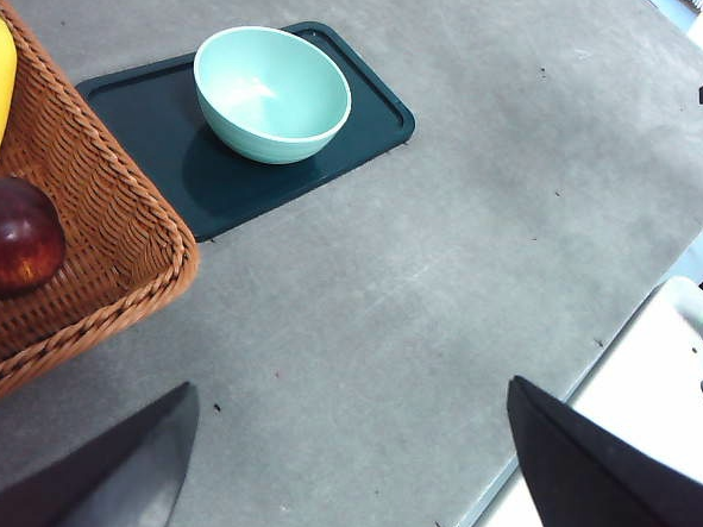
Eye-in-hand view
### From where the camera is, is point (587,12) the more distant one compared to point (403,493)? Write 1 for yes and 0 for no.
1

### From where the camera is, is point (374,181) the more distant one compared to point (532,170)? Write 1 for yes and 0 for no.
0

### From where the camera is, is point (94,0) the more distant one compared to point (213,506)? Write 1 for yes and 0 for no.
1

### From this vantage point, how far off is point (35,98) in centimeters? A rough figure will do. Leave out the unit.
36

